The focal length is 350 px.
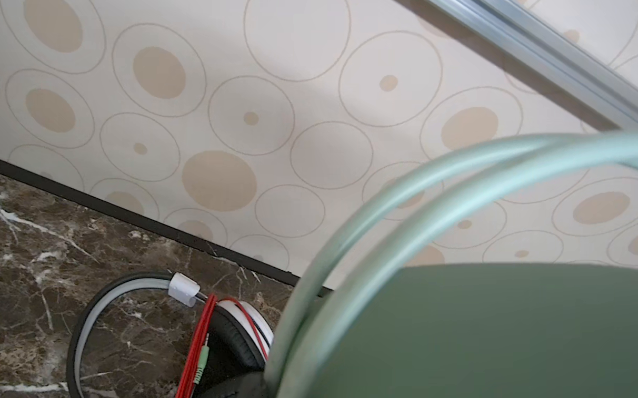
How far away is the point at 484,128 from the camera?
424mm

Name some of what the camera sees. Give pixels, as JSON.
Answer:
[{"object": "pale mint-green over-ear headphones", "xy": [482, 345]}]

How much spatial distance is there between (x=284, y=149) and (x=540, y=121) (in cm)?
28.3

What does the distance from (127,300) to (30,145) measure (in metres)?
0.237

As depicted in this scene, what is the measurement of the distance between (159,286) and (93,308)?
0.073 meters

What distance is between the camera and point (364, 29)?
1.137 feet

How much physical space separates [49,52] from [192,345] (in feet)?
1.096

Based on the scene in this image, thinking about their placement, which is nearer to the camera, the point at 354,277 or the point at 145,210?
the point at 354,277

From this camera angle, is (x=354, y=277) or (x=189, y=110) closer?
(x=354, y=277)

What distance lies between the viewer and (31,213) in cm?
40.3

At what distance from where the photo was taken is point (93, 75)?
1.204 feet

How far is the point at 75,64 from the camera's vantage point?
35.8cm

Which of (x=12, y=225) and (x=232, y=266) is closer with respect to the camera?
(x=12, y=225)

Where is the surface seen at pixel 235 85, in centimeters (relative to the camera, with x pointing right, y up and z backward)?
(-9.5, 11.7, -38.3)

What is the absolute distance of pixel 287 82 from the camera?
0.383 meters

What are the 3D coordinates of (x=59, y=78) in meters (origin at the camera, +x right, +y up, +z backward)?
(-0.297, 0.130, -0.367)

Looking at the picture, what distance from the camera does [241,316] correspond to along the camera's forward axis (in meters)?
0.385

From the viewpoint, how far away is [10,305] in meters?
0.341
